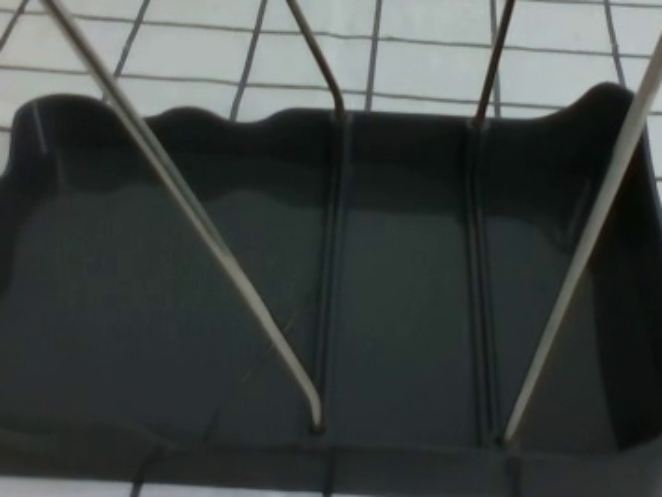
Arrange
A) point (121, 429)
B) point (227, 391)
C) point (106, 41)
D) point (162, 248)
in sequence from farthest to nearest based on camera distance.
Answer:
1. point (106, 41)
2. point (162, 248)
3. point (227, 391)
4. point (121, 429)

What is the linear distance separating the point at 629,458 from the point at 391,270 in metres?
0.109

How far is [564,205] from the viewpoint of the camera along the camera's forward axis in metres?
0.393

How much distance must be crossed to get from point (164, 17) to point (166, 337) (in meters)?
0.182

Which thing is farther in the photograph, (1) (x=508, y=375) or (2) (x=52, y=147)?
(2) (x=52, y=147)

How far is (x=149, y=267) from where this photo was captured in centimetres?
36.3

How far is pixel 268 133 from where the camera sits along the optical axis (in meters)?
0.398

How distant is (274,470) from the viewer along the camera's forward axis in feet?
0.971

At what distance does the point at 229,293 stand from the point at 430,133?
96 mm

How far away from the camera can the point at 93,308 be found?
1.145 ft

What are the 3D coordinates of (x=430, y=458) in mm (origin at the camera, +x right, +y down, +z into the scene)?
(25, 54, 287)

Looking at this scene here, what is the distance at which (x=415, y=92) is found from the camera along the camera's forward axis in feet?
1.460

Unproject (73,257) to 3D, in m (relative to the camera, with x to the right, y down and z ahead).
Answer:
(-0.083, 0.003, 0.364)

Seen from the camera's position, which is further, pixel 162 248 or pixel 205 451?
pixel 162 248

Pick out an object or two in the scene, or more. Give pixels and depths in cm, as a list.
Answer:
- rack (132, 313): 34.8 cm

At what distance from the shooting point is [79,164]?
394 millimetres

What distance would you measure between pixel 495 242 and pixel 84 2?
0.214 meters

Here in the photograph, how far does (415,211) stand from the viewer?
0.389 meters
